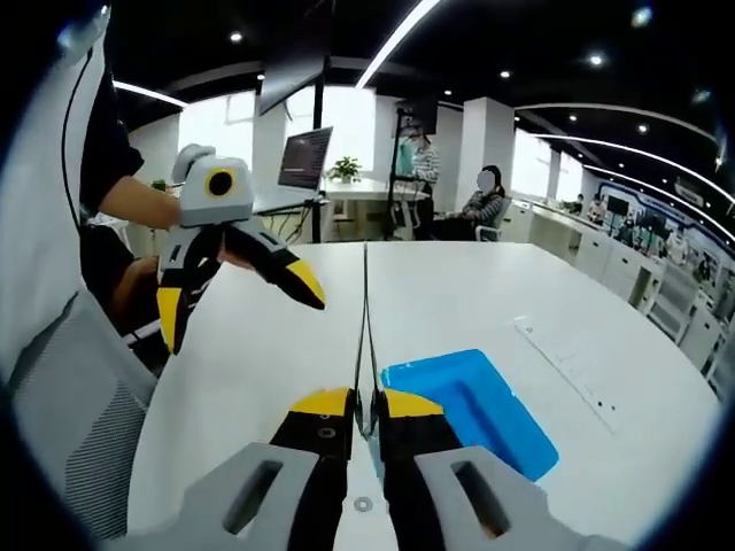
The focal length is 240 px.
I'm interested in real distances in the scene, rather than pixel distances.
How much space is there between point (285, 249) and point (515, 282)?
554 mm

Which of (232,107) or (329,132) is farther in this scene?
(232,107)

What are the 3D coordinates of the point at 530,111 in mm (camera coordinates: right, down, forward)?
(3000, -3145, 2921)

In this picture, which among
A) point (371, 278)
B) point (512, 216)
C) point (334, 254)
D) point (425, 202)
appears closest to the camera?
point (371, 278)

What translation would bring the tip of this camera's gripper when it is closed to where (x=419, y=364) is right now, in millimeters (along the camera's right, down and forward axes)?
(48, 24, 108)

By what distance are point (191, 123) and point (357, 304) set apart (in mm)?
5132

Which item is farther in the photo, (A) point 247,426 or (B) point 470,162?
(B) point 470,162

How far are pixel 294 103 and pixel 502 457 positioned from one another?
4.787m

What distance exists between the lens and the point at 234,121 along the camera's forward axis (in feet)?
10.551

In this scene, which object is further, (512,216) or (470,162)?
(470,162)

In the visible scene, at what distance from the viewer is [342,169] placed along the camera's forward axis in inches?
115.18

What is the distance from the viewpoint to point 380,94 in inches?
138.47

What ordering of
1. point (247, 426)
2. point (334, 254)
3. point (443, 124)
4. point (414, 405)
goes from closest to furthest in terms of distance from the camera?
point (414, 405) → point (247, 426) → point (334, 254) → point (443, 124)

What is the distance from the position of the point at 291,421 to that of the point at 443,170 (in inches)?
197.11

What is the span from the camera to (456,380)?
260mm

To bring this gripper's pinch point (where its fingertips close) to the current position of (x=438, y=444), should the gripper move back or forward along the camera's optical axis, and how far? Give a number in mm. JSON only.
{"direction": "back", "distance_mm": 63}

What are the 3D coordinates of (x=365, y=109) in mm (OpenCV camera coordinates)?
(-56, -3100, 3601)

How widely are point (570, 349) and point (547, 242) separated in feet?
10.028

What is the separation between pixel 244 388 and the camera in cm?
24.0

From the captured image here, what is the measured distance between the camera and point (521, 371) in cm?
28.0

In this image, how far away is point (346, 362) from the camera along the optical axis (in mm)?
299

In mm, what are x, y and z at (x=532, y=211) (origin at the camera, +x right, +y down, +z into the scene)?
(1999, -843, 2391)

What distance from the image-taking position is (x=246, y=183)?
0.193 m

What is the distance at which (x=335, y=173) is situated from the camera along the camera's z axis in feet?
9.927

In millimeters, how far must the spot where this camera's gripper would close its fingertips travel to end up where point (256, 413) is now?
173

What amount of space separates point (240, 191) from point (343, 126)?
439.2 centimetres

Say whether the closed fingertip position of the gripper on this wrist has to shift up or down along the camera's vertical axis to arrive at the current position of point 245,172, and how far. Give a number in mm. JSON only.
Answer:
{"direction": "up", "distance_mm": 161}
